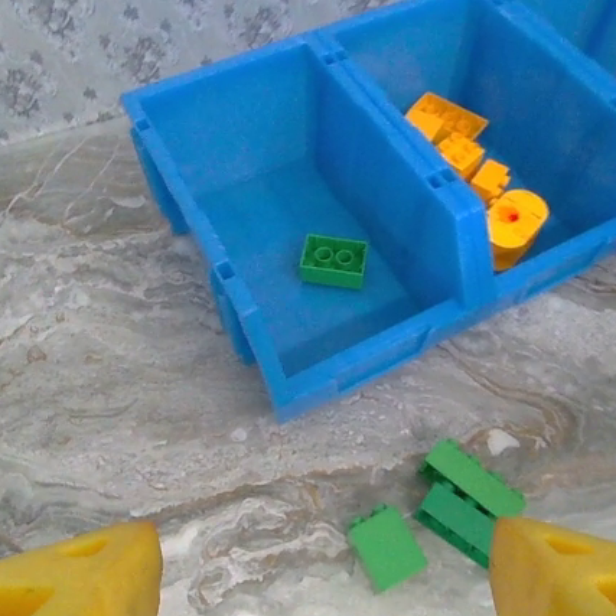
Looking down the gripper's axis, the fingertips are behind the small green brick located at (450, 517) by 7.4 inches.
In the gripper's forward direction, the gap from the tips to the green lego located at (381, 538) measures 7.0 inches.
Only counting the approach direction, the square-edged two-stud green brick located at (332, 261) is forward of the fingertip plane by 13.8 inches.
To line up with the small green brick located at (450, 517), the gripper must shift right.
Looking down the gripper's axis, the fingertips are behind the blue bin located at (277, 143) by 17.2 inches.
Relative to the end effector, the blue bin located at (277, 143) falls on the left.
The green lego located at (381, 538) is positioned to the gripper's right.
